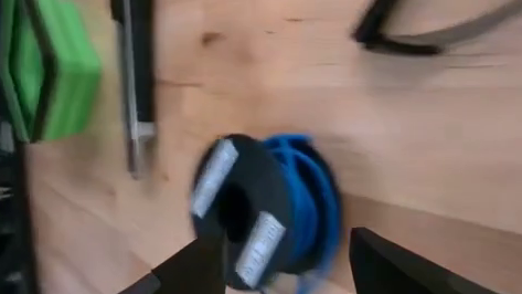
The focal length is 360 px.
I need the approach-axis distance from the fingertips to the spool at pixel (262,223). About 3.3 cm
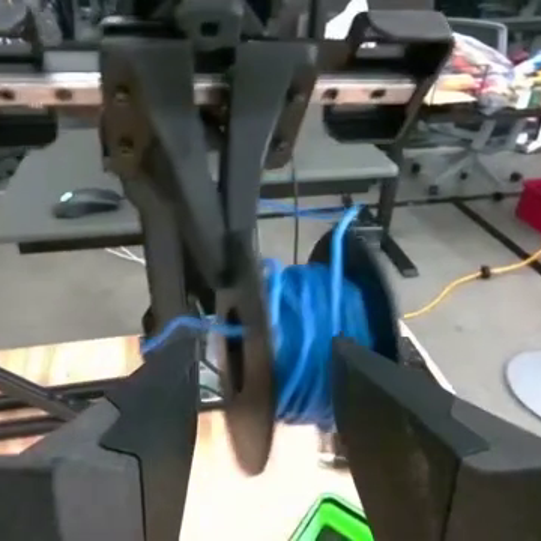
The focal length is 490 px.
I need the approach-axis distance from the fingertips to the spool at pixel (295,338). About 1.5 cm
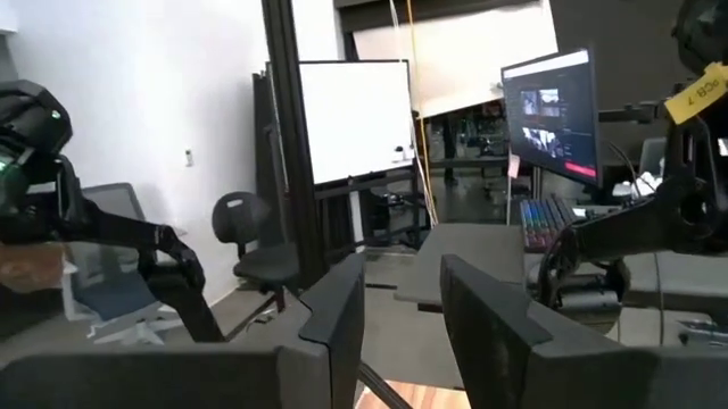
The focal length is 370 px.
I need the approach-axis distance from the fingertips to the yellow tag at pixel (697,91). About 11.4 cm
